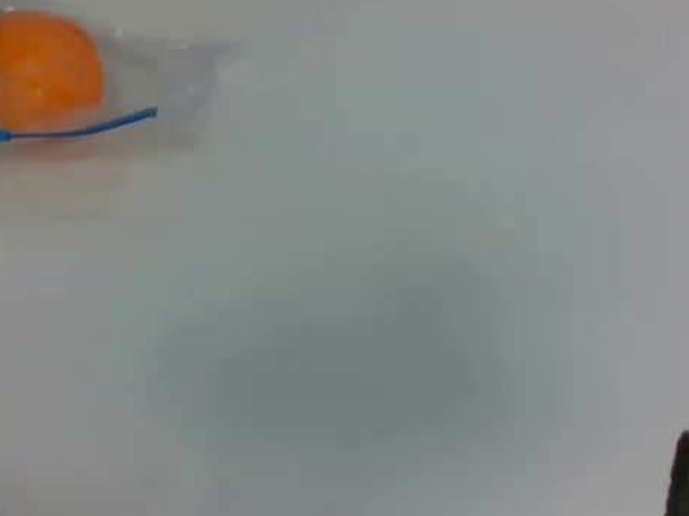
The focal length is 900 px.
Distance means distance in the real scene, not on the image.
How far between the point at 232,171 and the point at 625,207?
0.230 meters

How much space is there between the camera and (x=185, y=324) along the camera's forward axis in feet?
1.523

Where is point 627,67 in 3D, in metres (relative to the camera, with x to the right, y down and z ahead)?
(0.188, -0.127, 0.620)

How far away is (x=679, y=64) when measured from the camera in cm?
62.5

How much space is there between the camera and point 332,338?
46.3cm

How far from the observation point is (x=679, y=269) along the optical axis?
50.5cm

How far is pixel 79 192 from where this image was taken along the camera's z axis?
521 millimetres

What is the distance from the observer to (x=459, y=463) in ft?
1.383

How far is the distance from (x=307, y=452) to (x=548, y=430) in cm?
11.5

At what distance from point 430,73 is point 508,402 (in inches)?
9.96

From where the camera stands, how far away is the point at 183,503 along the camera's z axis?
401 millimetres

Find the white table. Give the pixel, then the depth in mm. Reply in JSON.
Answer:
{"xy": [493, 234], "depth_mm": 515}

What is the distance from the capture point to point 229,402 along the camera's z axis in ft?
1.429

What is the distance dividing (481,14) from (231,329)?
12.74 inches

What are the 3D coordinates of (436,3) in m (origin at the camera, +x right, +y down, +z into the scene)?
(0.066, -0.183, 0.660)
